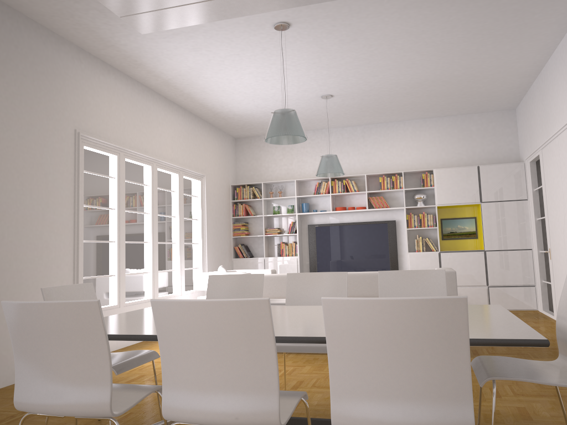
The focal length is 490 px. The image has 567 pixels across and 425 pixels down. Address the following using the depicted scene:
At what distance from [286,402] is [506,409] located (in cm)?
199

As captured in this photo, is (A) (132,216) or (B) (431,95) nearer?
(A) (132,216)

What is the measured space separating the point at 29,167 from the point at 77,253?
106 cm

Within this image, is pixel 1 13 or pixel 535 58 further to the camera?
pixel 535 58

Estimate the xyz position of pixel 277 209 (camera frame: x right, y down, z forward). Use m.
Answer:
(-0.12, 0.14, 9.73)

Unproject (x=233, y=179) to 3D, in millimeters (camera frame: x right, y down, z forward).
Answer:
(-1015, -459, 9946)

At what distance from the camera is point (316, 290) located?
12.2 ft

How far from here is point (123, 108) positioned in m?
6.36

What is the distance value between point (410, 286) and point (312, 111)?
5.40 m

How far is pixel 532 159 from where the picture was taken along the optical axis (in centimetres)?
772

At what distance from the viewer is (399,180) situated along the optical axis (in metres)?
8.93

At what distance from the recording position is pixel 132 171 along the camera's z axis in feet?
21.4

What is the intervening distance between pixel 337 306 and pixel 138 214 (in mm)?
5410

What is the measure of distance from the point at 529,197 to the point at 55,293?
24.4 feet

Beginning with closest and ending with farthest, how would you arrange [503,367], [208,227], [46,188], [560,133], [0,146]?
[503,367], [0,146], [46,188], [560,133], [208,227]

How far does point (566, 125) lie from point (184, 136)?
542 cm

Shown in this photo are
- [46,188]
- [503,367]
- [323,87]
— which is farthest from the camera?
[323,87]

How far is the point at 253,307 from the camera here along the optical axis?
1740 millimetres

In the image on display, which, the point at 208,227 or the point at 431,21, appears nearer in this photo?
the point at 431,21

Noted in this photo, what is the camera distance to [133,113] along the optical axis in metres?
6.57

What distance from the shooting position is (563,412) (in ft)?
8.45

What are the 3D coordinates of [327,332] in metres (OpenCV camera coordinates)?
(0.15, 0.45, 1.70)

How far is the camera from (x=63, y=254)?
512 centimetres
